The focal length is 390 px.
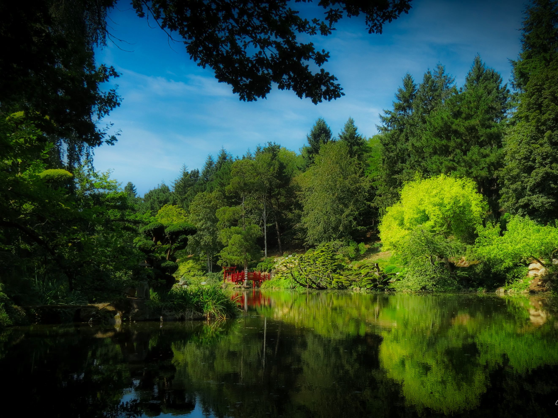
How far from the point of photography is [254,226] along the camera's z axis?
104 feet

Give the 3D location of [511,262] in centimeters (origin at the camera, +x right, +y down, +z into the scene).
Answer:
(1096, 251, 1884)

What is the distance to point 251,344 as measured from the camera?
7841mm

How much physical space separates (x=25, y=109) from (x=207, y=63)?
267 cm

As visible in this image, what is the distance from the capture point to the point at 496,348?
743 centimetres

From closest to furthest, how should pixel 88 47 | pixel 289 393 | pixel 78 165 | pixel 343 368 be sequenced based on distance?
pixel 289 393 < pixel 343 368 < pixel 88 47 < pixel 78 165

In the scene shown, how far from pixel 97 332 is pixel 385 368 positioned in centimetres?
681

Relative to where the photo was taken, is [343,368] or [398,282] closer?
[343,368]

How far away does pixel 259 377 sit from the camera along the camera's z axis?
215 inches

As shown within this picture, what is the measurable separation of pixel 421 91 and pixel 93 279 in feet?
115

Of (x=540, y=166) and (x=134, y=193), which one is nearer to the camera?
(x=540, y=166)

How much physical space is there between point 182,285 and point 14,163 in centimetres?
1401

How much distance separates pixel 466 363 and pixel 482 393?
1.54 metres

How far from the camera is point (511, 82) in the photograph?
109 feet

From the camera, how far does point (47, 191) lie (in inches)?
224

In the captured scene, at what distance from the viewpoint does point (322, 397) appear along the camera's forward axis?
15.4 feet

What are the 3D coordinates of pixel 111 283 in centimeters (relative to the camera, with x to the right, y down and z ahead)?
(-430, 190, 968)

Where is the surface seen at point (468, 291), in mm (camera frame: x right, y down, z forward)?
(9817, 4279, 20598)

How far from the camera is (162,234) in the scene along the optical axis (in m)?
12.3

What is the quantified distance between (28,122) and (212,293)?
7901 mm

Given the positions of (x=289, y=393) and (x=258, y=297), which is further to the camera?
(x=258, y=297)

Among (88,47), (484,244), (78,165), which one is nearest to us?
(88,47)

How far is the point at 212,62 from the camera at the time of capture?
5.33 metres
